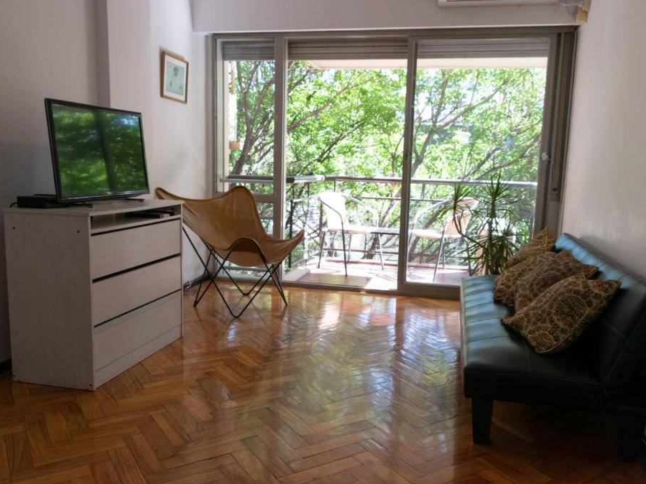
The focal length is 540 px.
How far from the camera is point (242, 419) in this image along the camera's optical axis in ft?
7.62

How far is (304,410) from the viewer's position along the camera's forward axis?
2415 millimetres

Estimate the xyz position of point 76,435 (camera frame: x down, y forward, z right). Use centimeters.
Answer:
(78, 215, -99)

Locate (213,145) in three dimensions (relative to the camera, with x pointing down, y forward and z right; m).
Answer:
(-0.89, 4.94, -1.01)

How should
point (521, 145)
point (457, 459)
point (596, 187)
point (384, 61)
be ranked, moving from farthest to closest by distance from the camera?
point (384, 61), point (521, 145), point (596, 187), point (457, 459)

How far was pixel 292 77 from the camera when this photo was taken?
561 centimetres

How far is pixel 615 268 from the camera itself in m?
2.34

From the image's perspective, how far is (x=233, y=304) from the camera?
13.9ft

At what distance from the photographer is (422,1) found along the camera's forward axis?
420 centimetres

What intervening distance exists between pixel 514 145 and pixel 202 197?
9.10 feet

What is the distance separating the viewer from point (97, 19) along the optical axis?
10.8ft

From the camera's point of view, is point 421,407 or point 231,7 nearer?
point 421,407

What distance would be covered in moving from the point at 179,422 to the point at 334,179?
4.26m

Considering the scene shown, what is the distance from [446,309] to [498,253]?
600mm

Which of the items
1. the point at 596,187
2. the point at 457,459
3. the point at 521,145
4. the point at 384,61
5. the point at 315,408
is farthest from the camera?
the point at 384,61

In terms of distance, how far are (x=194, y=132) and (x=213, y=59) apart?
711 mm

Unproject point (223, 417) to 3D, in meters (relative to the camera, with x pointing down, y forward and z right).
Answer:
(0.76, 2.33, -0.43)

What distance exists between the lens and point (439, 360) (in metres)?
3.09

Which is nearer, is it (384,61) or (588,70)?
(588,70)

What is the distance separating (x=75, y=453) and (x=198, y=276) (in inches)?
116

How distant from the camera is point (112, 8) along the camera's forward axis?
3317 mm

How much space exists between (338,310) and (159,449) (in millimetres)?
2235
